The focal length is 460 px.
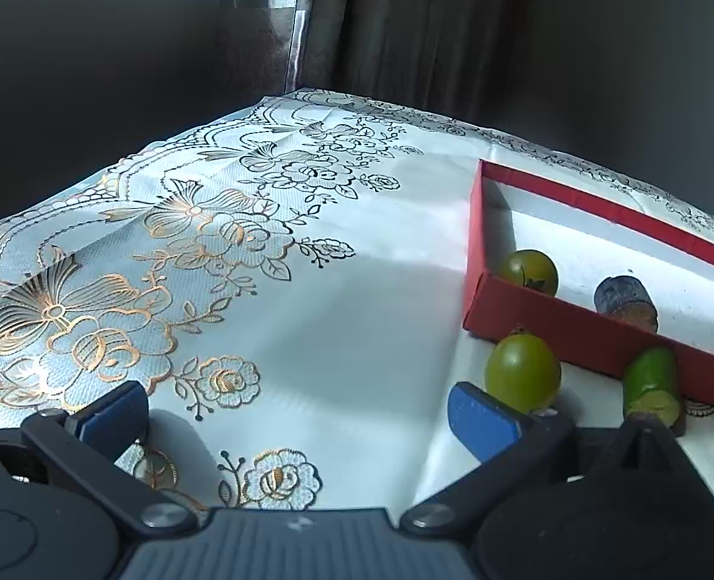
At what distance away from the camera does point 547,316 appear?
7.85 inches

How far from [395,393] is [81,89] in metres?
0.665

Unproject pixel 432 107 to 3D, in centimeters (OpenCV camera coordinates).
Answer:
(17.2, -39.2, 92.6)

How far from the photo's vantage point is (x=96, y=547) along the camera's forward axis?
0.047 meters

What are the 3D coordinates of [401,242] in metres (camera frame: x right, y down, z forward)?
(0.027, -0.029, 0.282)

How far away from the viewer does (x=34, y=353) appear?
15.1 cm

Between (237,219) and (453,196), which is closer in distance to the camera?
(237,219)

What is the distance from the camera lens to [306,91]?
2.038 ft

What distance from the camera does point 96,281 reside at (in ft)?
0.645

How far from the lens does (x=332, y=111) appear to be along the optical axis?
0.510m

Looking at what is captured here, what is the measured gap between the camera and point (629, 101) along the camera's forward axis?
3.301ft

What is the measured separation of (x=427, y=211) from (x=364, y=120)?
0.738 feet

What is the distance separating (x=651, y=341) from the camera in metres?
0.188

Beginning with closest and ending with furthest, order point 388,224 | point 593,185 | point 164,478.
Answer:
1. point 164,478
2. point 388,224
3. point 593,185

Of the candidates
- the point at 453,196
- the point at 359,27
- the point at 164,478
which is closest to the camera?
the point at 164,478

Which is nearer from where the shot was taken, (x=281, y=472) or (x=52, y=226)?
(x=281, y=472)

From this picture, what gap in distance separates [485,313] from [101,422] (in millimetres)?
168

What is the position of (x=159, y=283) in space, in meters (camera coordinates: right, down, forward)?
(-0.095, -0.003, 0.207)

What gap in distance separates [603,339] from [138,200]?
0.937ft

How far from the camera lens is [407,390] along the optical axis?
0.601 ft

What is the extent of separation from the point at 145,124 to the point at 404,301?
0.630 meters

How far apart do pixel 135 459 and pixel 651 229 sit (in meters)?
0.404

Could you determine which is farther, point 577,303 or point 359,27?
point 359,27
